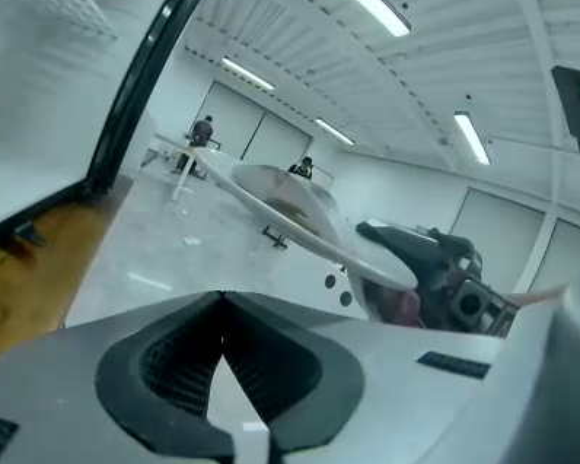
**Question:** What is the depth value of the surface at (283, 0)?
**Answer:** ~7.0 feet

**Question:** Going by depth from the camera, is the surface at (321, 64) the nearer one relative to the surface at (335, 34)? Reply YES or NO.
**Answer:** NO

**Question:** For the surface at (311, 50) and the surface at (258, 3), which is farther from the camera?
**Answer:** The surface at (311, 50)

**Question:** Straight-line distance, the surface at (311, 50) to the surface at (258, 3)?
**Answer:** ~4.4 feet

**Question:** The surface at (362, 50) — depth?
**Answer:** ~9.5 feet

